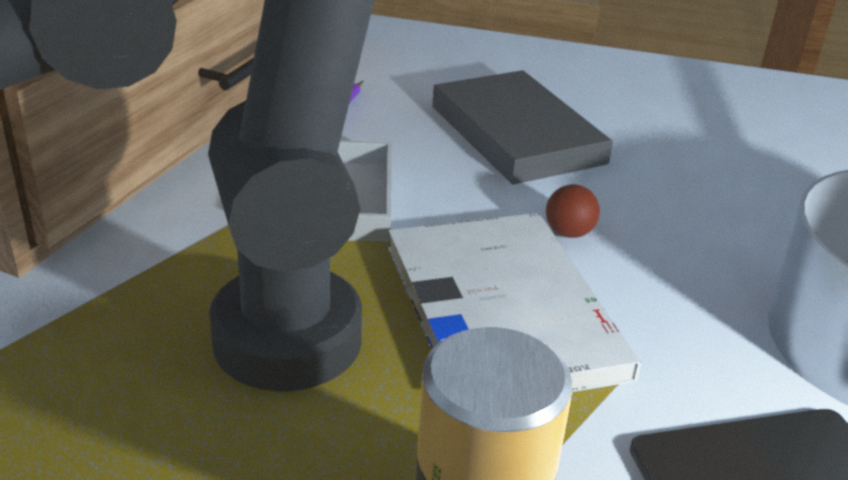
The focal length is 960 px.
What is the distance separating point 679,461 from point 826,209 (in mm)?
247

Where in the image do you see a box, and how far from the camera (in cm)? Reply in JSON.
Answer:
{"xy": [521, 126], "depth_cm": 87.1}

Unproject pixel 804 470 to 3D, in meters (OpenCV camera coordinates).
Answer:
(0.224, 0.136, 0.566)

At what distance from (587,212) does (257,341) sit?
0.939 feet

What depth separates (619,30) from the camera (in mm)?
3035

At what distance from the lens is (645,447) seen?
575 millimetres

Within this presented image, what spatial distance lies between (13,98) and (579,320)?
0.404 metres

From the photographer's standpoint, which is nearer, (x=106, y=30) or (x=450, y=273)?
(x=106, y=30)

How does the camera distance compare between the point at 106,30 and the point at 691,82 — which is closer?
the point at 106,30

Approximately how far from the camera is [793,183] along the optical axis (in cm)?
86.1

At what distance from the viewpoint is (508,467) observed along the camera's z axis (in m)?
0.459

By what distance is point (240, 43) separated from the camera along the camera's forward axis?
851 mm

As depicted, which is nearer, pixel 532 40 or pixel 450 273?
pixel 450 273

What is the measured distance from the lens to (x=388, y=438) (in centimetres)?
58.1

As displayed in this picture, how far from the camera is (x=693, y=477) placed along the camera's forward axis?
1.829 ft

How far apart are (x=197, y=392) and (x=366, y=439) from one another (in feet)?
0.372

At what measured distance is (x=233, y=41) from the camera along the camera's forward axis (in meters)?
0.840

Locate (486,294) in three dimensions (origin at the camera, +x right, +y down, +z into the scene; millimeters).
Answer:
(44, 38, 676)
